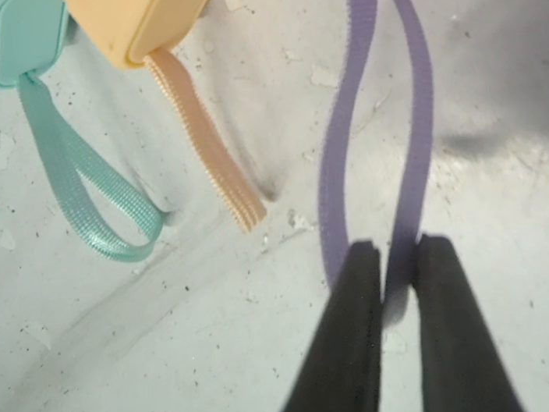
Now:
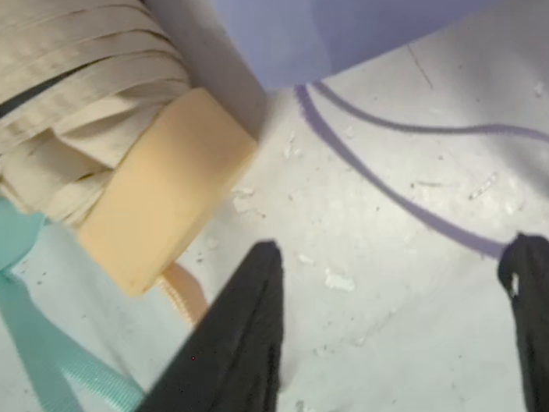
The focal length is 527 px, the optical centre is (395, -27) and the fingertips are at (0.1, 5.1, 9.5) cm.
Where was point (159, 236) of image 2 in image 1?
out of view
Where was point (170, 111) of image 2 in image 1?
out of view
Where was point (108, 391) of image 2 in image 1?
[123, 200]
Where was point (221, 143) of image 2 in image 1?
out of view
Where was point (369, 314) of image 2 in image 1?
[353, 111]
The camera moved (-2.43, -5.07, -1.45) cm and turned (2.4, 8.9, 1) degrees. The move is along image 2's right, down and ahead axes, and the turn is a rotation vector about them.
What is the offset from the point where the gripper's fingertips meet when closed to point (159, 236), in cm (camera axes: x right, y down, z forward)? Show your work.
In image 1: out of view, so can't triangulate
Estimated depth ≈ 13.2 cm
Right of the camera ≈ -5.9 cm
Down from the camera ≈ 6.2 cm
From the fingertips = (right, down, depth) - fingertips = (-5.9, 6.2, 13.2) - (0.1, 5.1, 9.5) = (-6.0, 1.1, 3.7) cm
Between the fingers? no
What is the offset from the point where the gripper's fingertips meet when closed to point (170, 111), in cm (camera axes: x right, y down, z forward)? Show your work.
In image 1: out of view, so can't triangulate
Estimated depth ≈ 13.4 cm
Right of the camera ≈ -5.7 cm
Down from the camera ≈ 3.3 cm
From the fingertips = (right, down, depth) - fingertips = (-5.7, 3.3, 13.4) - (0.1, 5.1, 9.5) = (-5.8, -1.8, 3.9) cm
Between the fingers? no
